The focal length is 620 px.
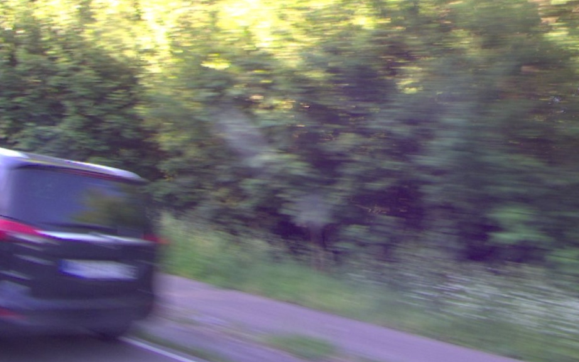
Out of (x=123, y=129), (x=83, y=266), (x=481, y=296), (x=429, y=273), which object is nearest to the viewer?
(x=83, y=266)

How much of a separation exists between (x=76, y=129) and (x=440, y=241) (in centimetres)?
1062

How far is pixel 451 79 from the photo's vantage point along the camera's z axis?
876 cm

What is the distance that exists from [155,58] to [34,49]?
125 inches

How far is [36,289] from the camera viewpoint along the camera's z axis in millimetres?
4913

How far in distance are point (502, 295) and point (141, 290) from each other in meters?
4.96

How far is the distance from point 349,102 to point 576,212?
5307 mm

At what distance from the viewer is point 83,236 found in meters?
5.18

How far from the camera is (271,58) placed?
12.1m

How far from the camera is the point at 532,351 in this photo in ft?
25.9

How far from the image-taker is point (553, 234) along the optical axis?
922cm

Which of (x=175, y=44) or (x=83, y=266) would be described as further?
(x=175, y=44)

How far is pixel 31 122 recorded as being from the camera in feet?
60.0

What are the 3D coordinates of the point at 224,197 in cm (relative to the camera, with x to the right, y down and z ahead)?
(-155, 42, 1595)

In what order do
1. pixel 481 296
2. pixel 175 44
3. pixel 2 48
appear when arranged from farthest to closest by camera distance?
pixel 2 48
pixel 175 44
pixel 481 296

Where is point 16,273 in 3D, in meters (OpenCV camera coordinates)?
(-1.96, 0.67, 4.88)

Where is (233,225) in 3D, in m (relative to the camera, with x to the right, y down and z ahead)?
(-1.27, 1.03, 15.18)

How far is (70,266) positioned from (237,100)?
362 inches

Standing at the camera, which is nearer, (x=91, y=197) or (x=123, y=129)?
(x=91, y=197)

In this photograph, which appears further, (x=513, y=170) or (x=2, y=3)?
(x=2, y=3)

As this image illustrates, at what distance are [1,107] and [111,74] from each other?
293 centimetres

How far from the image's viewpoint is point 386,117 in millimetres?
11261

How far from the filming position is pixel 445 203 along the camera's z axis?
11.5 meters
